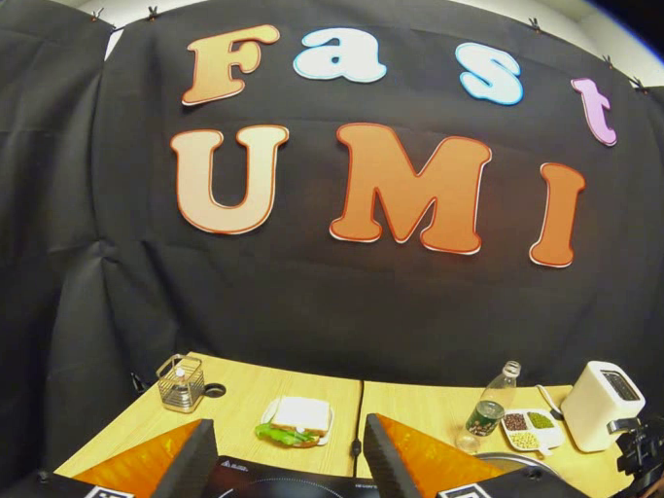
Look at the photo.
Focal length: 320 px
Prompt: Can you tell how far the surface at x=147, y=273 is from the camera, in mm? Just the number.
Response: 769

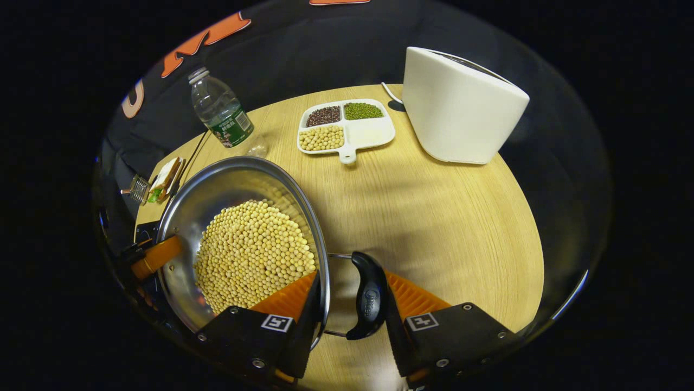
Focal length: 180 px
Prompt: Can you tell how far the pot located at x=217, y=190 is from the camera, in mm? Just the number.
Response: 187

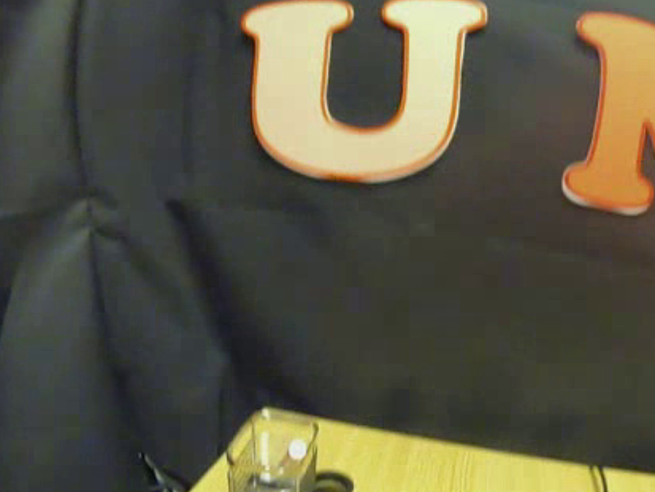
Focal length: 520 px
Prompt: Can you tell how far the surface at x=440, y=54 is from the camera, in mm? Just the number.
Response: 565

